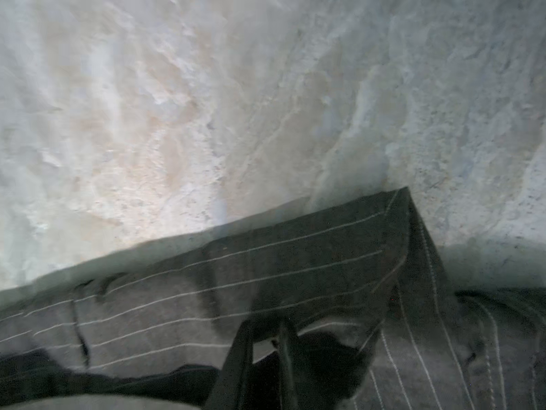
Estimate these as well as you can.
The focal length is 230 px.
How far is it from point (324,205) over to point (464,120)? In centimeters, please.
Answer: around 5.9 centimeters
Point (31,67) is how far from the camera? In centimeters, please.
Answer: around 12.0 centimeters
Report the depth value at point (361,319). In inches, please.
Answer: around 3.9 inches
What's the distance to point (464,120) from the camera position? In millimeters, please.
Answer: around 89 millimeters
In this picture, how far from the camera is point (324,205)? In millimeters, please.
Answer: around 105 millimeters
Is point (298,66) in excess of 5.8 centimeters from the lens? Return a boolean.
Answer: true
